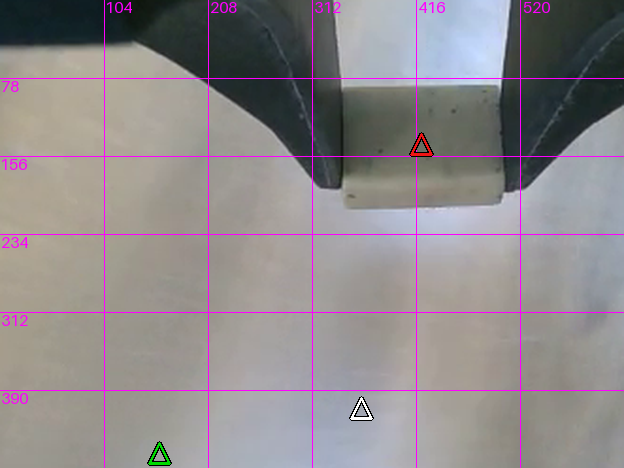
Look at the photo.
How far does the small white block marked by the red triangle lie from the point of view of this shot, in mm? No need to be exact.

138

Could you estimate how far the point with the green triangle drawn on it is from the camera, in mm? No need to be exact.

228

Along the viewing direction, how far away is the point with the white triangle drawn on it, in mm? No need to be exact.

219

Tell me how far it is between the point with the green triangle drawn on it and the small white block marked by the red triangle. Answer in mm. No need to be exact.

139

